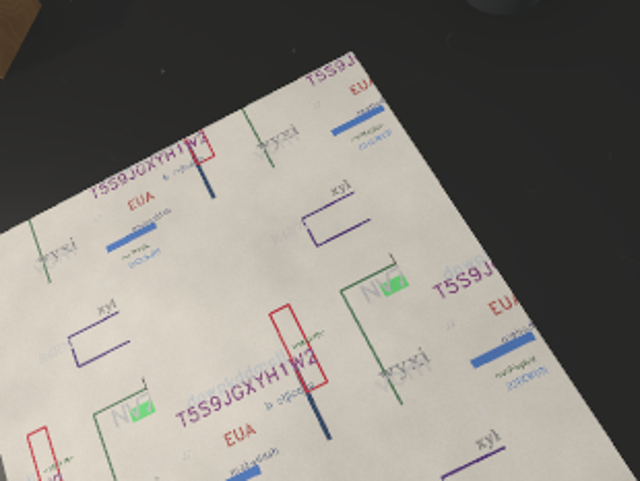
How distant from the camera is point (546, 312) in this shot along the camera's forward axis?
0.196m

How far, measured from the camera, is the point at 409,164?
22.1cm

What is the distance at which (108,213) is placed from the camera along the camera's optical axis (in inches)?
8.85

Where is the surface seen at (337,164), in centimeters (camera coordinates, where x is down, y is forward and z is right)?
(-3.2, 22.4, 0.7)

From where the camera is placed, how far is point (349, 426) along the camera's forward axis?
18.6 centimetres

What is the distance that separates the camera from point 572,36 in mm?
236

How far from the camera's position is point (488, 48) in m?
0.237

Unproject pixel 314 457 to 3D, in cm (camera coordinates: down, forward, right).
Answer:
(8.0, 18.3, -0.2)

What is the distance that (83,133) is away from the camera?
241 mm

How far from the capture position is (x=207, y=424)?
0.621 feet

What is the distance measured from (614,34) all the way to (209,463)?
0.784 feet

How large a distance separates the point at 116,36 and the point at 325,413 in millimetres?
211

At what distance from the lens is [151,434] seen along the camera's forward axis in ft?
0.621

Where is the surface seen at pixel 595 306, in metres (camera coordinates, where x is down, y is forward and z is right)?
(0.025, 0.195, 0.099)
